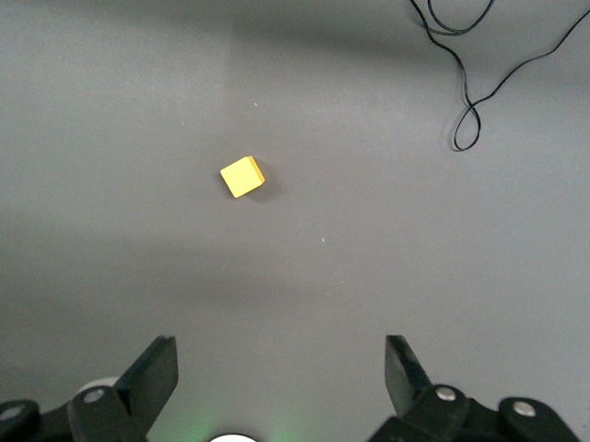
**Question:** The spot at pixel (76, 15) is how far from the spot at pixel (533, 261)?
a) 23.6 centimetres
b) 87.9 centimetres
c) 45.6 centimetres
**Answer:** b

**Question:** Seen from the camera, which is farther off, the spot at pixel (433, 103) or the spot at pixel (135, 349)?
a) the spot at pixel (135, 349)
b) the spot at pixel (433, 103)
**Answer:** a

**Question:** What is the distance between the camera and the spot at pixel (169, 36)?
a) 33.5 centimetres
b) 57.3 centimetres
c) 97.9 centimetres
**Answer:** b

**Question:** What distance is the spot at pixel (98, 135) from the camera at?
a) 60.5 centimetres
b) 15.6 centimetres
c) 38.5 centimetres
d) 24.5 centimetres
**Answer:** a

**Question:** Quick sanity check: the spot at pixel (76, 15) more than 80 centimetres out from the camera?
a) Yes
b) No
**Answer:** b

